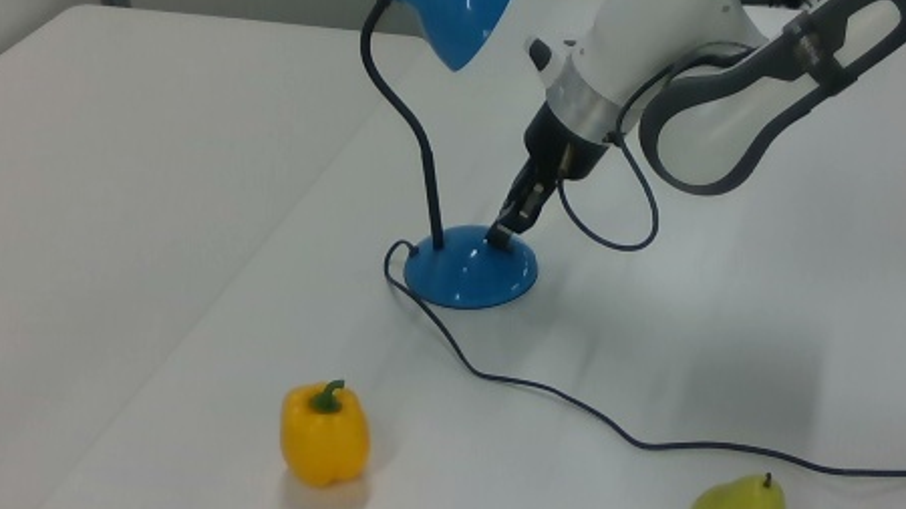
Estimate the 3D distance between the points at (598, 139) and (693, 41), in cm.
12.4
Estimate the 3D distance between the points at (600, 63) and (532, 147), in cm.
11.6
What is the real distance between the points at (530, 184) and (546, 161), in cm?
2.8
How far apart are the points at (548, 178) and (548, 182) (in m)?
0.004
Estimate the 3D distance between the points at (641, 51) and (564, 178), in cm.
15.7
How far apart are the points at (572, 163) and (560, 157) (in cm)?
1.3
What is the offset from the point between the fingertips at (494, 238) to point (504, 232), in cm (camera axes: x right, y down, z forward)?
1.0, -0.4, -2.6
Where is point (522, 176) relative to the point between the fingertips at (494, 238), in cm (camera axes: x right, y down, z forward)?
2.5, -5.5, -8.1
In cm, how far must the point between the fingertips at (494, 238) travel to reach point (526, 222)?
10.4
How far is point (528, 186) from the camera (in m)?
1.156
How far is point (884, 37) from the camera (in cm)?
90.7
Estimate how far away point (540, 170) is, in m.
1.146
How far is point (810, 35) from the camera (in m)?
0.919
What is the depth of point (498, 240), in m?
1.241
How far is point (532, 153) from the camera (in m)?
1.145
